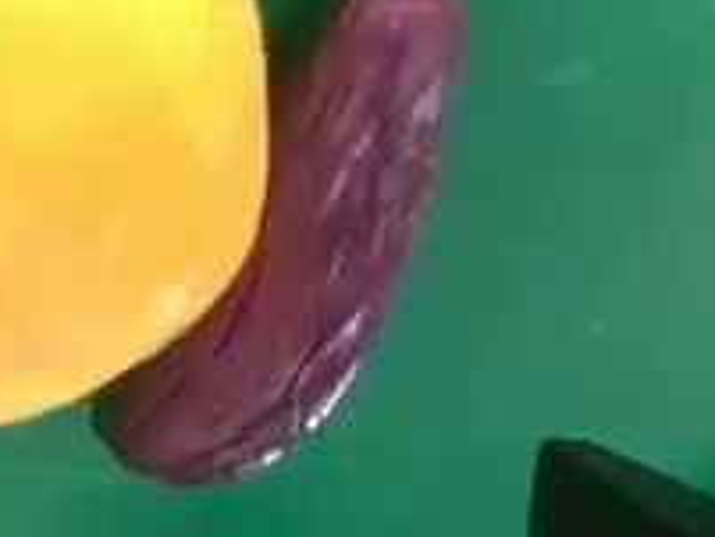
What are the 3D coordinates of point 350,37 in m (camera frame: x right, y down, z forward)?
(-0.001, -0.020, 0.103)

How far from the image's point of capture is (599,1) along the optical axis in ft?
0.385

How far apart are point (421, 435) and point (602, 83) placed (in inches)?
2.18

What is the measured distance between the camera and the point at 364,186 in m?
0.107

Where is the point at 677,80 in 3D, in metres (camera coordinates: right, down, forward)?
(0.030, -0.019, 0.125)

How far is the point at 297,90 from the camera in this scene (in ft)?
0.343

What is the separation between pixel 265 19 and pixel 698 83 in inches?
1.75

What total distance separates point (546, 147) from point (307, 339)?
3.5 centimetres

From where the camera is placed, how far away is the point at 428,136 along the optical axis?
0.358 feet

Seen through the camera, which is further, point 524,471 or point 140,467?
point 524,471

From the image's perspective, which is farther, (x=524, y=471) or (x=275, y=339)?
(x=524, y=471)

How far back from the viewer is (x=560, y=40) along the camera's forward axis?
12.0 centimetres

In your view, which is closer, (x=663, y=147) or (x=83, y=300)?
(x=83, y=300)

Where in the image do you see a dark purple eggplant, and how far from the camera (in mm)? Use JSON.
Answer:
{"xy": [304, 236], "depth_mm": 107}

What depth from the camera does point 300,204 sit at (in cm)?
10.6

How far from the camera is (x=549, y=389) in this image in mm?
156

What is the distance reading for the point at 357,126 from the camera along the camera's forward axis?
0.105m

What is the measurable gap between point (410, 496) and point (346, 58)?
82 millimetres
